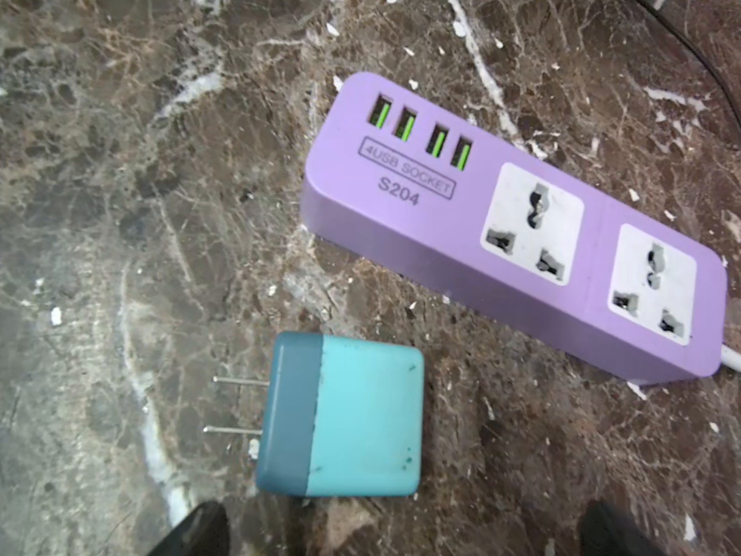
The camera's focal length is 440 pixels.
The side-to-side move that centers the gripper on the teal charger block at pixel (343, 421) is 17 millimeters left.
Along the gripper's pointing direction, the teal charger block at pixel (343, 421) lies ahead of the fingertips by 31 millimeters.
